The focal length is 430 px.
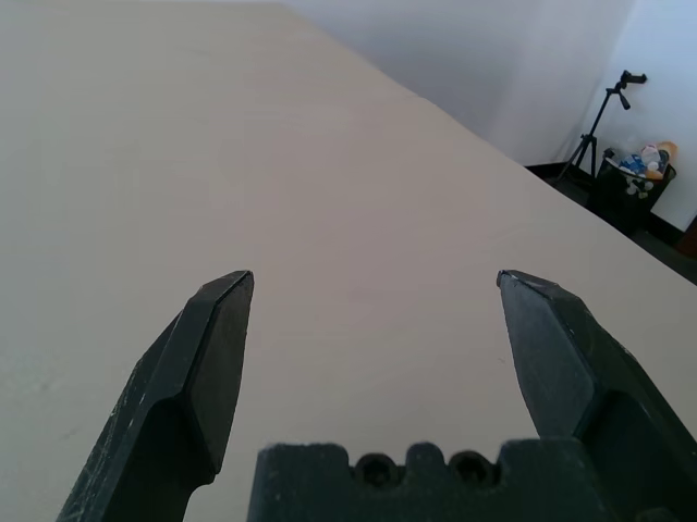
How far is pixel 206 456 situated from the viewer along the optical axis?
0.280ft

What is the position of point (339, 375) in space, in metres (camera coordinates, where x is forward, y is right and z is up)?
(0.187, -0.002, -0.051)

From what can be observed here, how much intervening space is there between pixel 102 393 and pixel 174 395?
0.121m

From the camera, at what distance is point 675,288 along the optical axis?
0.248 meters

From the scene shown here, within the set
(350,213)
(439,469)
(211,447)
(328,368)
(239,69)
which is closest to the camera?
(439,469)

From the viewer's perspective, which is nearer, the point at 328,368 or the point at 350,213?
the point at 328,368

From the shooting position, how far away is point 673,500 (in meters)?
0.065

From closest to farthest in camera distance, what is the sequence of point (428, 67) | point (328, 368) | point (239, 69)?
1. point (328, 368)
2. point (239, 69)
3. point (428, 67)

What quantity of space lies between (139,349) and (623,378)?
7.17 inches

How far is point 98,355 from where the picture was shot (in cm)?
18.6

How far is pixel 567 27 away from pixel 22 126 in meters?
2.034

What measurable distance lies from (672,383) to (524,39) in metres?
1.888

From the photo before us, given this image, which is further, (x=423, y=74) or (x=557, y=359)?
(x=423, y=74)

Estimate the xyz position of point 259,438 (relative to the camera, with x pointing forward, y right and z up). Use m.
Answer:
(0.162, -0.032, -0.068)

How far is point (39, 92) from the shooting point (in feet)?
1.429

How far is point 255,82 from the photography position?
51.2 cm

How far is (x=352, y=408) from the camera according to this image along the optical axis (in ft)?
0.572

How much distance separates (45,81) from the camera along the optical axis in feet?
1.527

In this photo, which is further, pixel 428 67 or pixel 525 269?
pixel 428 67

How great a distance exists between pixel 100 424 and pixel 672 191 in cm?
237.5

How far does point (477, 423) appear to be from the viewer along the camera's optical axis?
6.79 inches

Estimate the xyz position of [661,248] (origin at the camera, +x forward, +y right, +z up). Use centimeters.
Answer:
(194.4, 144.7, 4.5)

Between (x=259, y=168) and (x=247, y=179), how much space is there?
21mm
